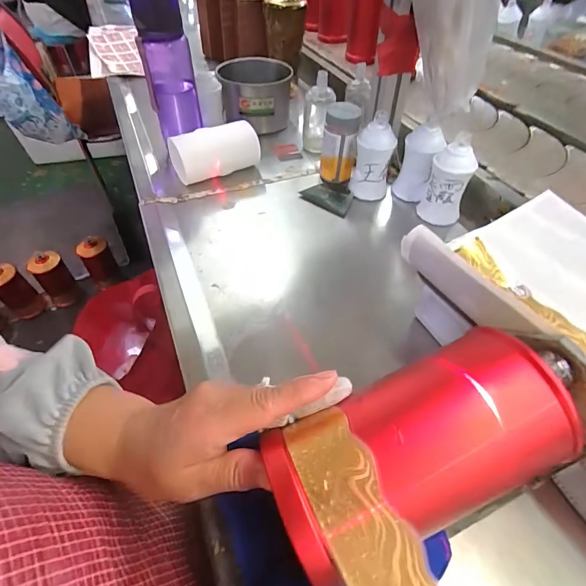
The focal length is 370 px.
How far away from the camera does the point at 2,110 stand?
3.367 feet

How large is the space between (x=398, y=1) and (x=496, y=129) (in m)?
0.319

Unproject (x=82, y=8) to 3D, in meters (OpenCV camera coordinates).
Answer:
(-1.055, -1.426, 1.833)

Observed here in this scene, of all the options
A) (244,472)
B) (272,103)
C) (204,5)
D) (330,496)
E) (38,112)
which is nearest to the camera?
(330,496)

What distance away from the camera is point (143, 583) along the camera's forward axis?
223 mm

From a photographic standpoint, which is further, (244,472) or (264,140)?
(264,140)

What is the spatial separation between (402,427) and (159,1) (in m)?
0.598

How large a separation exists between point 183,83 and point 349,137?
279mm

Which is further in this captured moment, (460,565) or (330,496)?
(460,565)

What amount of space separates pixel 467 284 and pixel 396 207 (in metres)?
0.306

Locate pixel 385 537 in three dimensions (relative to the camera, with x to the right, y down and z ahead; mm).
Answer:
(44, 117, 175)

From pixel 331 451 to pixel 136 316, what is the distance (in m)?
0.794

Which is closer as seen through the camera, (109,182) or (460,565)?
(460,565)

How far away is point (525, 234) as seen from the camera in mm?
415

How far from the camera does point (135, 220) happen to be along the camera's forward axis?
1505 mm

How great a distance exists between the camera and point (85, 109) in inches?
49.79

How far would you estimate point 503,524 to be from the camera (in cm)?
27.9

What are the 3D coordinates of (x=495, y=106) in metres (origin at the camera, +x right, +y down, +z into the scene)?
(0.387, -0.357, 0.699)

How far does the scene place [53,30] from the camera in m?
1.948

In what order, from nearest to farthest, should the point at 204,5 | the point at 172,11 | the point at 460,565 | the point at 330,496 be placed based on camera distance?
the point at 330,496 → the point at 460,565 → the point at 172,11 → the point at 204,5

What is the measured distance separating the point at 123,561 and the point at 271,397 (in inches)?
5.39

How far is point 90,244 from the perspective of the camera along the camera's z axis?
1096 mm

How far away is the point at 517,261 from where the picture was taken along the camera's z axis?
15.71 inches
